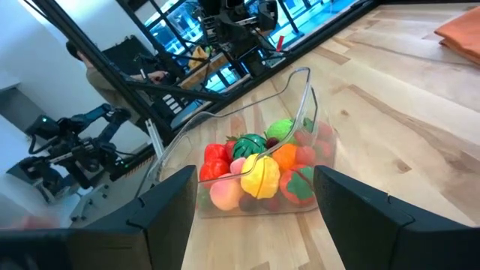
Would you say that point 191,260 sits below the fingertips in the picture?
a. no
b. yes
b
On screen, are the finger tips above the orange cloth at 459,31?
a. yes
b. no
b
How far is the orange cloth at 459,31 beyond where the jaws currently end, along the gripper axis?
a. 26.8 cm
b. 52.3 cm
a
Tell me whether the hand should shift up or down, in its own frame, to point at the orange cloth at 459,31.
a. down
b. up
b
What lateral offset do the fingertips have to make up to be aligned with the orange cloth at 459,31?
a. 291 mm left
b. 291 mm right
b
